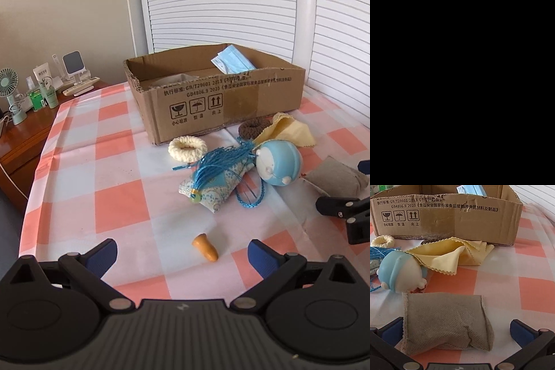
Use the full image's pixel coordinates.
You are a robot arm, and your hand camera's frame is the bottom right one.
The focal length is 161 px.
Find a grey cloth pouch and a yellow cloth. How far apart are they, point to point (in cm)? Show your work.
Grey cloth pouch: pixel (447, 322), depth ≈ 13.5 cm
Yellow cloth: pixel (447, 258), depth ≈ 17.4 cm
Gap in the image plane ≈ 6.1 cm
Depth gap = 17.4 - 13.5 = 3.9 cm
Straight-line distance = √(gap in the image plane² + depth gap²) = √(6.1² + 3.9²) = 7.2 cm
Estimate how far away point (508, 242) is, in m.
0.245
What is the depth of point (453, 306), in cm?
15.0
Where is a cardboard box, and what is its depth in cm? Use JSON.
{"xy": [443, 219], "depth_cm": 23.2}
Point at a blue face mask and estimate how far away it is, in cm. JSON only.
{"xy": [472, 188], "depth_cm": 26.7}
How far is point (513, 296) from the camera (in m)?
0.183
